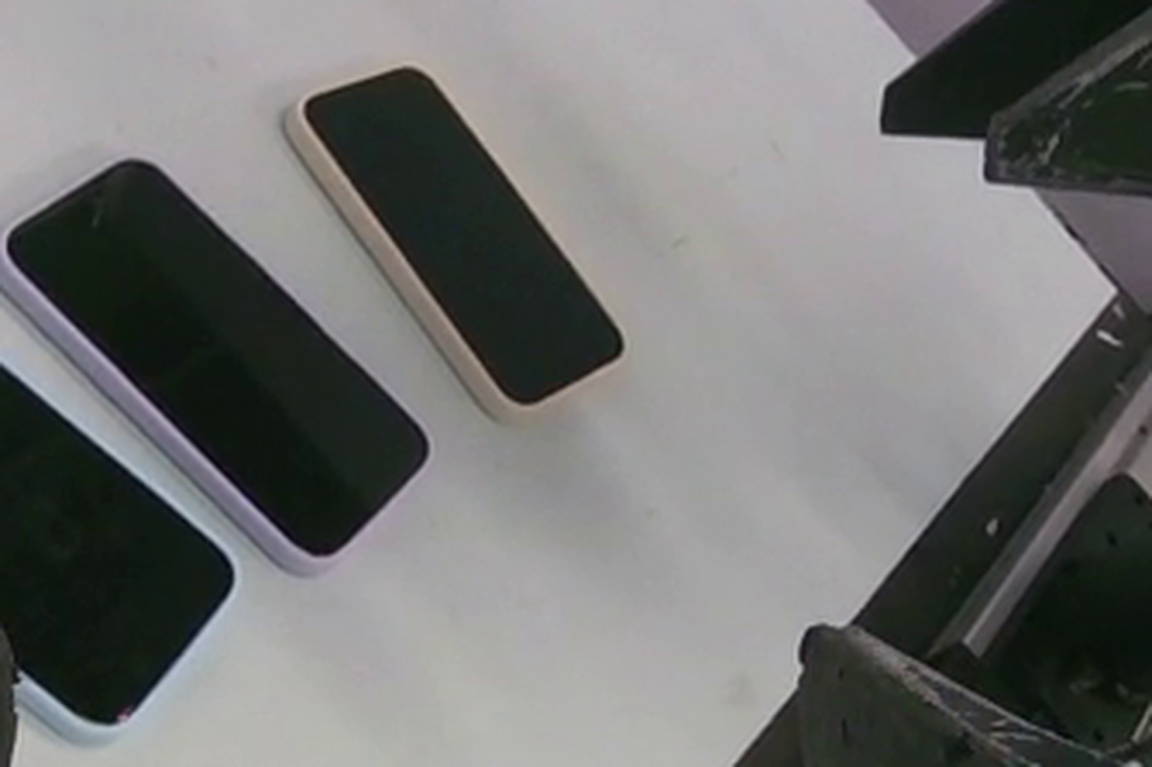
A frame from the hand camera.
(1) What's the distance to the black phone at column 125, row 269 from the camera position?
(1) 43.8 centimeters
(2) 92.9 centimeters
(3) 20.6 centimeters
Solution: 1
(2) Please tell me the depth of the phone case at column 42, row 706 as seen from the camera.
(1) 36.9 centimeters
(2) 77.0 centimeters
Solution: 1
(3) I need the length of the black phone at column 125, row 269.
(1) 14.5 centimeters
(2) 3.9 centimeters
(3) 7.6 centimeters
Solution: 1
